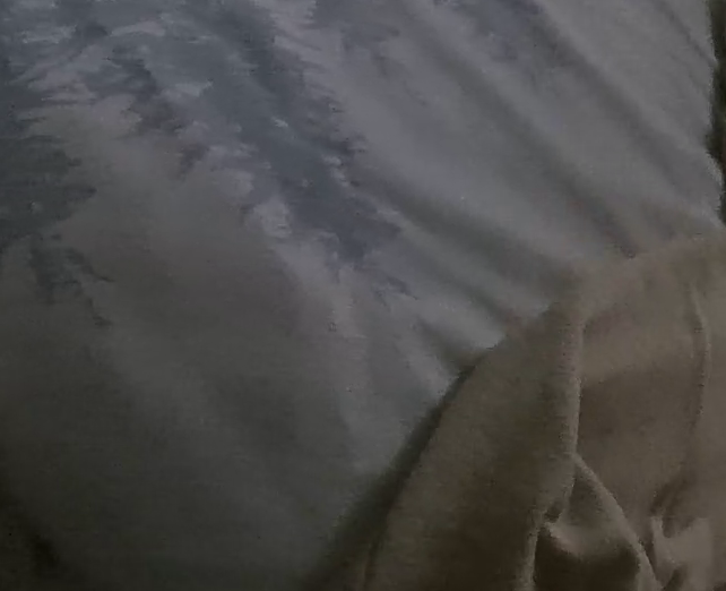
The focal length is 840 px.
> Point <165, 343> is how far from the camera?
around 175mm
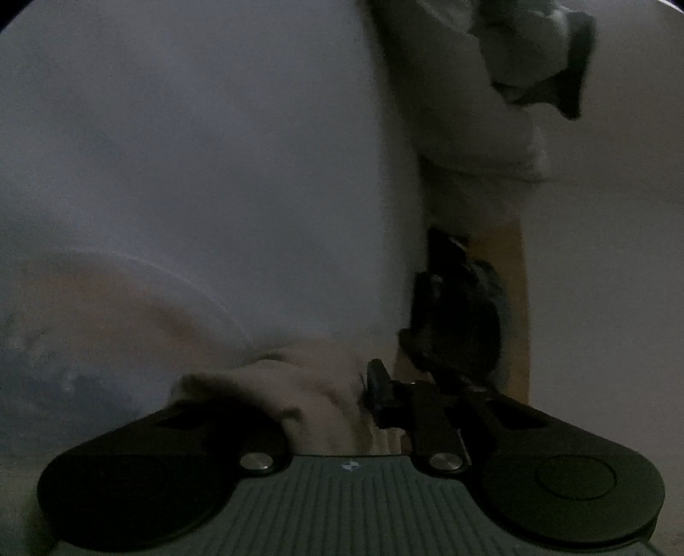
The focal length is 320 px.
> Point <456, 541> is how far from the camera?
around 38mm
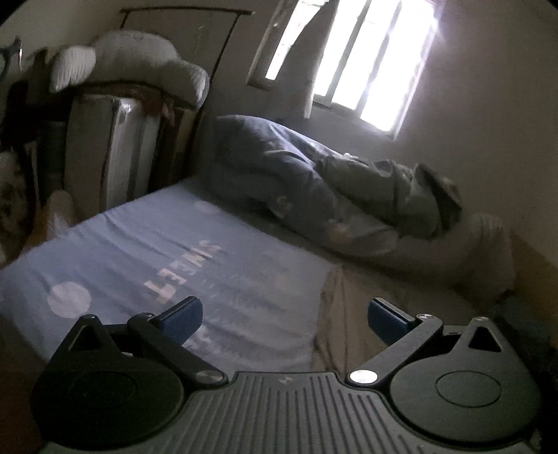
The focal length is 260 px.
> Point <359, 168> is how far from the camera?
around 870mm
